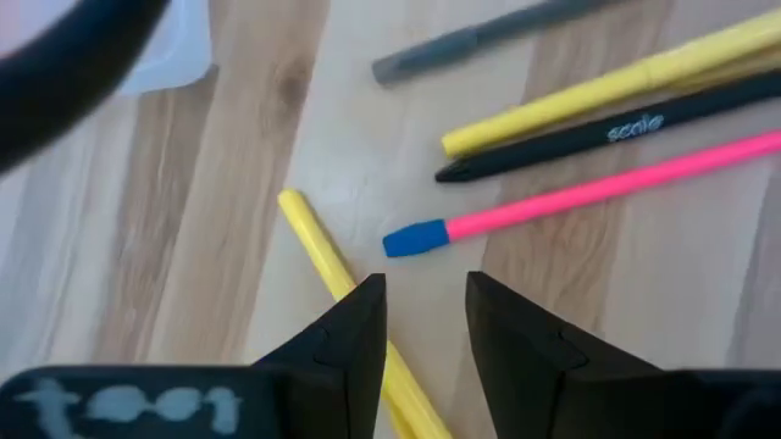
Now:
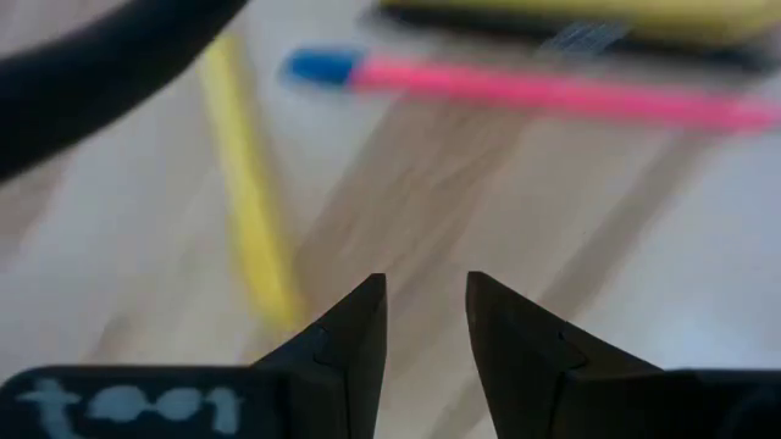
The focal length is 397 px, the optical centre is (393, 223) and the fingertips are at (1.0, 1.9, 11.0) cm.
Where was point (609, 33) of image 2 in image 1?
[654, 115]
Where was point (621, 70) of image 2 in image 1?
[682, 138]
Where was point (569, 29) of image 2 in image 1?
[615, 129]
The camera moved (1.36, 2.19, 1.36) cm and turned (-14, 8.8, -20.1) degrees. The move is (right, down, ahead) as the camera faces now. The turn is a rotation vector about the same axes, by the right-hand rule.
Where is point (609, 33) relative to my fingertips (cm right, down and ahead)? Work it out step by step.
Match in image 1: (654, 115)
Lens distortion: small
With the camera's turn undone = (654, 115) rotated by (14, -8.8, 20.1) degrees = (625, 107)
Disparity in y = 107 - 33 = 74 px
Pixels from centre = 107 - 223 = -116 px
Depth = (focal length × move down - pixels from centre × move ahead) / disparity = (397 × 2.19 - (-116) × 1.36) / 74 = (869.43 - (-157.76)) / 74 = 1027.19 / 74 = 13.9 cm
Right of the camera ≈ 7.7 cm
Down from the camera ≈ -6.8 cm
Offset = (right, down, depth) - fingertips = (7.7, -6.8, 13.9) - (1.0, 1.9, 11.0) = (6.7, -8.7, 2.9) cm
If I closed now, would that point be between the fingertips? no
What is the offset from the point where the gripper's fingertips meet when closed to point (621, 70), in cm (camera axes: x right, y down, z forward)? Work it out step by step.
Match in image 1: (682, 138)
Lens distortion: small
With the camera's turn undone = (682, 138) rotated by (14, -8.8, 20.1) degrees = (636, 138)
Disparity in y = 138 - 70 = 68 px
Pixels from centre = 138 - 223 = -85 px
Depth = (focal length × move down - pixels from centre × move ahead) / disparity = (397 × 2.19 - (-85) × 1.36) / 68 = (869.43 - (-115.6)) / 68 = 985.03 / 68 = 14.5 cm
Right of the camera ≈ 8.5 cm
Down from the camera ≈ -5.7 cm
Offset = (right, down, depth) - fingertips = (8.5, -5.7, 14.5) - (1.0, 1.9, 11.0) = (7.5, -7.6, 3.5) cm
If I closed now, would that point be between the fingertips? no
